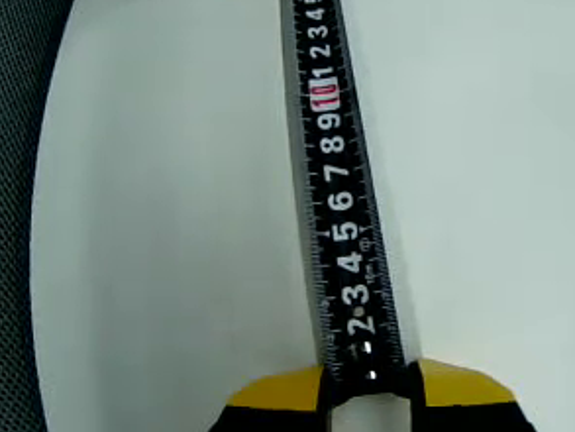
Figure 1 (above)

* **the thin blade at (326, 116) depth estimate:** 140 mm.
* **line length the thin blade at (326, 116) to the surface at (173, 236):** 75 mm.
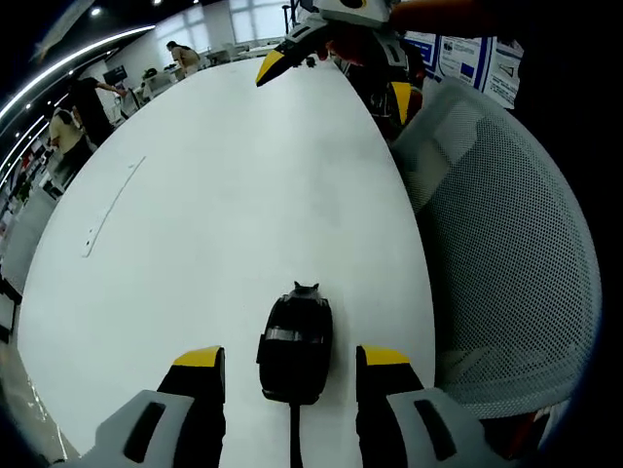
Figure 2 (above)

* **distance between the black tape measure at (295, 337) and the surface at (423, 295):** 167 mm.
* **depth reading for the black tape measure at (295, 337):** 119 mm.
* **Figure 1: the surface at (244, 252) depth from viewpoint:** 153 mm.
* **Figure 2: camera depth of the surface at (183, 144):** 395 mm.
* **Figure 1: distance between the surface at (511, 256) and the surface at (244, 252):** 96 mm.
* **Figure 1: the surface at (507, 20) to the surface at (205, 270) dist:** 166 mm.
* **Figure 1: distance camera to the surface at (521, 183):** 134 mm.
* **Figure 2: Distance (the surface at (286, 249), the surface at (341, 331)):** 111 mm.
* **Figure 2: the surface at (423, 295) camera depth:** 202 mm.
